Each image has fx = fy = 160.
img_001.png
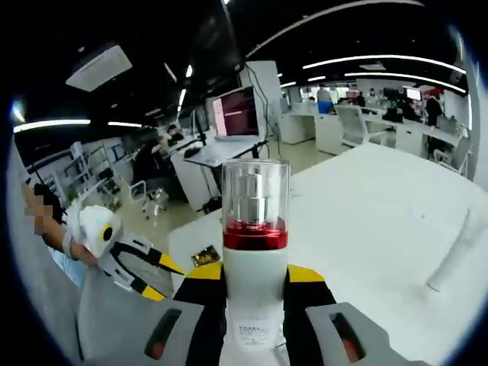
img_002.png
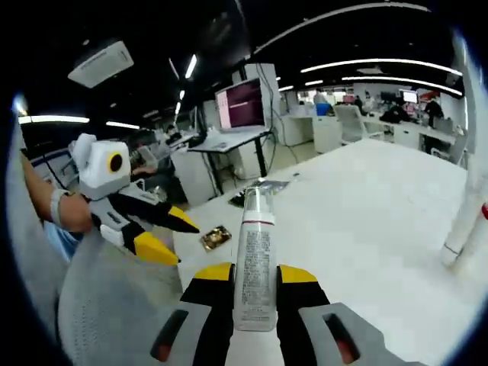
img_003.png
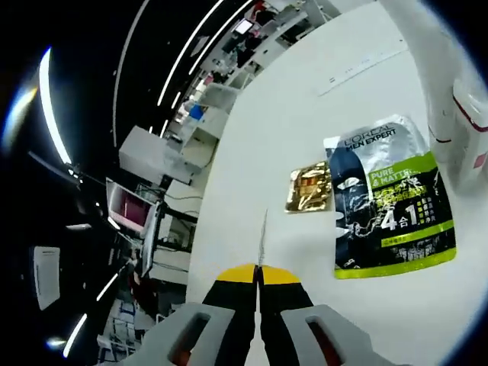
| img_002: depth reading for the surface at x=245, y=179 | 2066 mm |
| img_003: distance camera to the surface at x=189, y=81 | 4159 mm |
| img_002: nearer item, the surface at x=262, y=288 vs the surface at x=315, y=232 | the surface at x=262, y=288 |
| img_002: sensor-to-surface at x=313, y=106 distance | 2627 mm |
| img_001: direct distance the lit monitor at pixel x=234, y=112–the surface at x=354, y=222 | 645 mm |
